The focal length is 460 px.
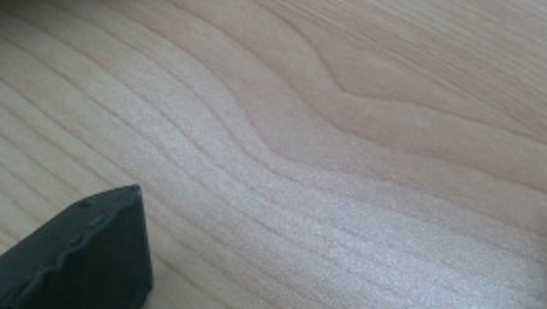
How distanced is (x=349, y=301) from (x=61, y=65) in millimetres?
100

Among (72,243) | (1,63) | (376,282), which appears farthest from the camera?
(1,63)

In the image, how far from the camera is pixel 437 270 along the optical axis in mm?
93

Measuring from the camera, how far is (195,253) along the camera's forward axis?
0.10m

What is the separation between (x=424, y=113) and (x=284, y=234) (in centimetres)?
4.7

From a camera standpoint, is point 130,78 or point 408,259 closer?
point 408,259

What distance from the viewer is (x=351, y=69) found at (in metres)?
0.12

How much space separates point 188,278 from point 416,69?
7.8 cm

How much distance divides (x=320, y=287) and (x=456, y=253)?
3.1cm

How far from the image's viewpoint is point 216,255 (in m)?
0.10

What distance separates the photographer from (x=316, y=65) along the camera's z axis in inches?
4.86

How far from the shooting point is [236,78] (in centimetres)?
12.4

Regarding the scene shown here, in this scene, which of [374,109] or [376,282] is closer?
[376,282]

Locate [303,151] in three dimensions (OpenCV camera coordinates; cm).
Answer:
(0.8, -0.1, 11.1)

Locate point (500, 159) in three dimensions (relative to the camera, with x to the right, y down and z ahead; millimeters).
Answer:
(55, 1, 104)

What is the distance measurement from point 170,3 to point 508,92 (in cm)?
9.9

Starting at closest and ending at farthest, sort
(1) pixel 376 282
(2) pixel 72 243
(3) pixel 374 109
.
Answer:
1. (2) pixel 72 243
2. (1) pixel 376 282
3. (3) pixel 374 109

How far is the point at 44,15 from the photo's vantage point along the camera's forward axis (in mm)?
143

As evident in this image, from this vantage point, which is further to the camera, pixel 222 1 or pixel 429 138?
pixel 222 1

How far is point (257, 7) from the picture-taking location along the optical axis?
0.447 ft

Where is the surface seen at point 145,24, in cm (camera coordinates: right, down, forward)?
(-3.6, -3.7, 13.8)

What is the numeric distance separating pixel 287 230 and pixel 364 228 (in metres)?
0.02

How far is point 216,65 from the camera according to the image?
0.417 feet
